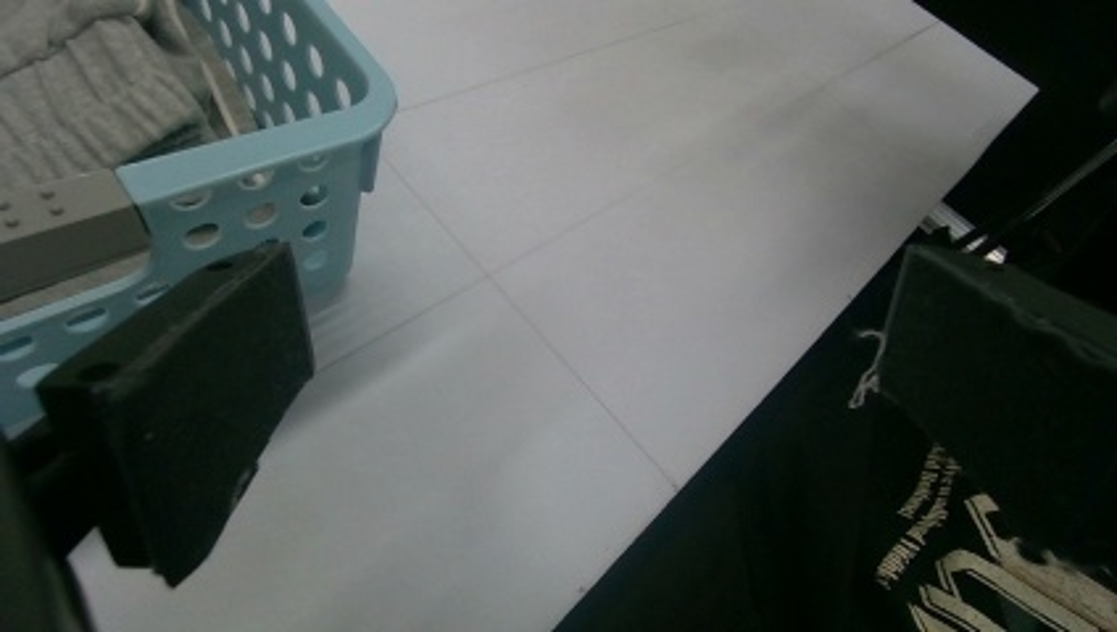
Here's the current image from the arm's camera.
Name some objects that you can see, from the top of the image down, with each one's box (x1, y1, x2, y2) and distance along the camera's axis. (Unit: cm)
light blue plastic basket: [0, 0, 395, 432]; 16.8 cm
gray folded cloth: [0, 0, 213, 190]; 17.1 cm

